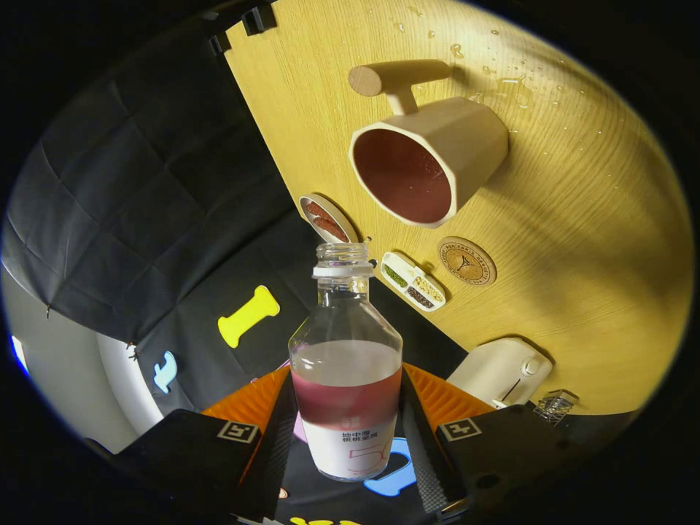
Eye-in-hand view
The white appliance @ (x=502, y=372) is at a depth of 269mm.
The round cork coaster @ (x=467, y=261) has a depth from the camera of 297mm.
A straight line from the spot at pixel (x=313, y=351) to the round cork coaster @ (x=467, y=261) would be 266mm long.
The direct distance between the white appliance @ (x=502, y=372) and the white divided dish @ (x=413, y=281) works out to 265mm.
